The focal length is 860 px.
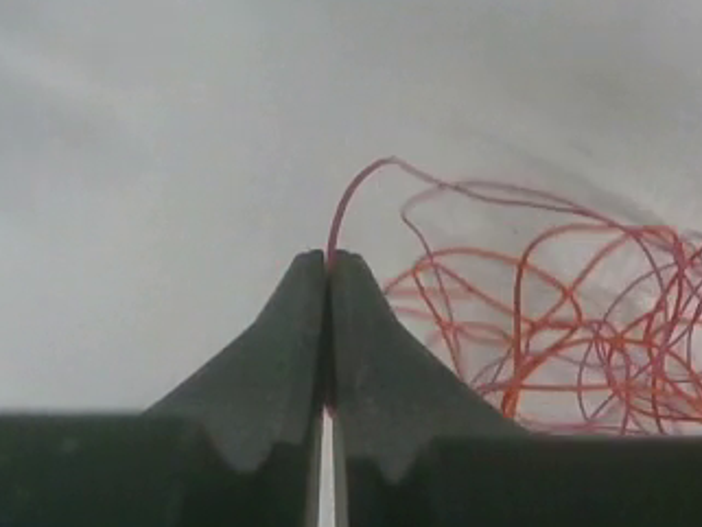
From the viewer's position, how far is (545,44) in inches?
13.74

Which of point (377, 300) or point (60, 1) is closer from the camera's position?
point (377, 300)

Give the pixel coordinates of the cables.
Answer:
(654, 315)

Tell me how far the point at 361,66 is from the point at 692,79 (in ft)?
0.443

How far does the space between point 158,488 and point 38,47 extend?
1.328 ft

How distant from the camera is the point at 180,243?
1.277 ft

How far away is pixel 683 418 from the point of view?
35.2 cm

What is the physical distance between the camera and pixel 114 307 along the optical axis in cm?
39.9

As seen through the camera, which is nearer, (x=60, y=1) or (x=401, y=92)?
(x=401, y=92)

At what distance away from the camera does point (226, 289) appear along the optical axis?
0.387m

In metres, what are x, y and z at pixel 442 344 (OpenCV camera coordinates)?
(0.039, 0.034, 0.369)

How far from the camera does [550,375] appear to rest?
14.20 inches

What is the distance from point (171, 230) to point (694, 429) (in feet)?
0.778

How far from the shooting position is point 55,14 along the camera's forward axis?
1.286 feet

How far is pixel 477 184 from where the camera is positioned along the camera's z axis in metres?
0.359

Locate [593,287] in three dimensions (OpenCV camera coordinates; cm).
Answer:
(9.9, 0.9, 35.4)

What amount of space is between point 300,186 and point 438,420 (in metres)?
0.299

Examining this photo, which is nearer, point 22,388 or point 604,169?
point 604,169
